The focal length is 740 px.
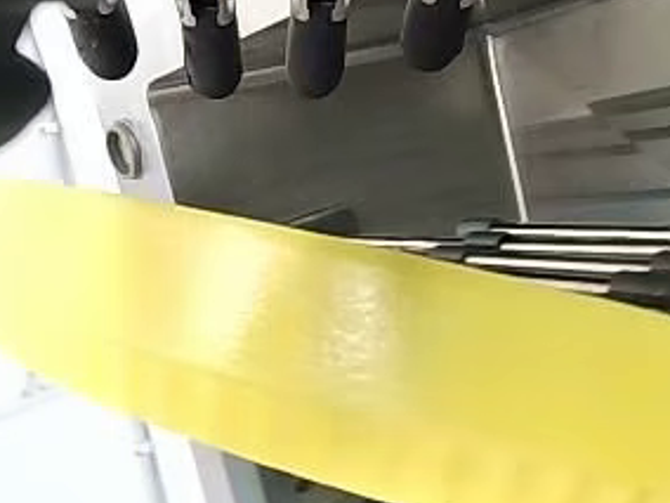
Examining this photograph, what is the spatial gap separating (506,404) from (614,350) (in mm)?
21

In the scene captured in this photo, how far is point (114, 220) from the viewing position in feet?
0.452

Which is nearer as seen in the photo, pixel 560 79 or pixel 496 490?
pixel 496 490

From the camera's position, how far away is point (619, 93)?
38.8 cm

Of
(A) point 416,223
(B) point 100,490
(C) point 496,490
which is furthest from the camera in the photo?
(B) point 100,490

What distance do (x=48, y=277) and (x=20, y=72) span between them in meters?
0.085

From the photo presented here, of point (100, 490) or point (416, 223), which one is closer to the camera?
point (416, 223)

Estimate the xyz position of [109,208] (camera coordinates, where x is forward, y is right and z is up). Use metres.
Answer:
(0.139, -0.044, 0.008)

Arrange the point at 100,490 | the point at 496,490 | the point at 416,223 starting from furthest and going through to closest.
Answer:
1. the point at 100,490
2. the point at 416,223
3. the point at 496,490

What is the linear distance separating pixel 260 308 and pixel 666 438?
68 millimetres

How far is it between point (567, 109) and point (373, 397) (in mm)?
324

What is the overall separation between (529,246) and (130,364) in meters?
0.178

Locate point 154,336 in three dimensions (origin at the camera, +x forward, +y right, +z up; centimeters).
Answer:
(13.1, -3.2, -1.5)

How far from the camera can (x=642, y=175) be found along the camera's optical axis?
398 mm

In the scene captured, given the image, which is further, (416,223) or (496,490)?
(416,223)

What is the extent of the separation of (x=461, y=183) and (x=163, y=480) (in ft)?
0.904

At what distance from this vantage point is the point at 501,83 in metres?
0.422

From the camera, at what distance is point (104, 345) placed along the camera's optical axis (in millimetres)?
135

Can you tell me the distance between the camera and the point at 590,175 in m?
0.413

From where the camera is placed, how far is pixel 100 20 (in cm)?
13.7

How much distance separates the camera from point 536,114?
0.417 metres

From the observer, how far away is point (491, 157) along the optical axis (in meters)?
0.423

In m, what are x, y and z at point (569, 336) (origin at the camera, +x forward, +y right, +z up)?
(0.130, 0.039, -0.014)
